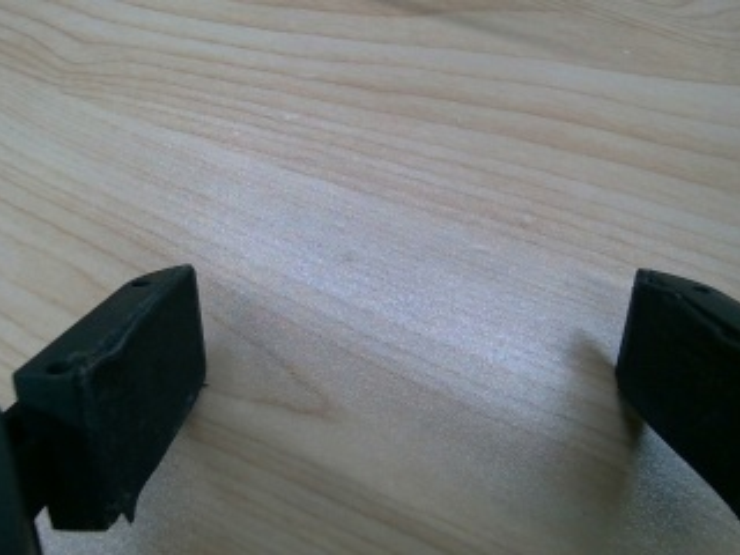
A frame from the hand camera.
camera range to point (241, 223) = 11.5 cm
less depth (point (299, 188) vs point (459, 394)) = point (459, 394)
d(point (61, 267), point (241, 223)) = 4.0 cm
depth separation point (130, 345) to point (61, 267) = 4.3 cm
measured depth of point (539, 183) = 12.1 cm
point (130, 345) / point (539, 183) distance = 9.6 cm
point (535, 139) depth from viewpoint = 12.7 cm
